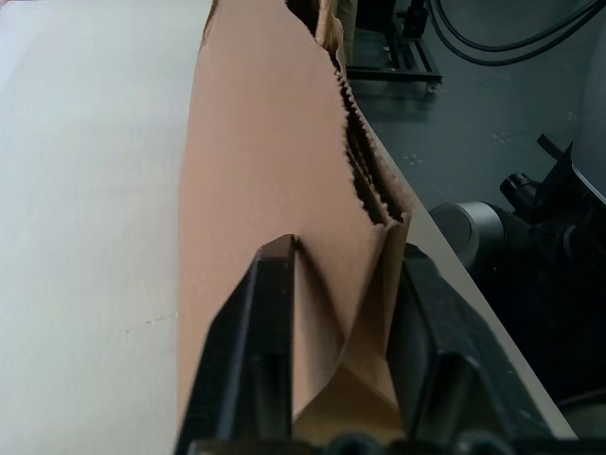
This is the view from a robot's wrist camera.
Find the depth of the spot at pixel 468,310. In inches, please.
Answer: Around 2.6 in.
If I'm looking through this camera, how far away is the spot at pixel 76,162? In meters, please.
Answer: The depth is 0.257 m.
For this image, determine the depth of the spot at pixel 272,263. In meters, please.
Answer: That's 0.074 m.
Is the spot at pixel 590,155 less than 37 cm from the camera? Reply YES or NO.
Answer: YES
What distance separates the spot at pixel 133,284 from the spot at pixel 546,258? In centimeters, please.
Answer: Roughly 34.7 cm.
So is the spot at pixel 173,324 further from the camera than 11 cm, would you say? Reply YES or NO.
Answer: YES
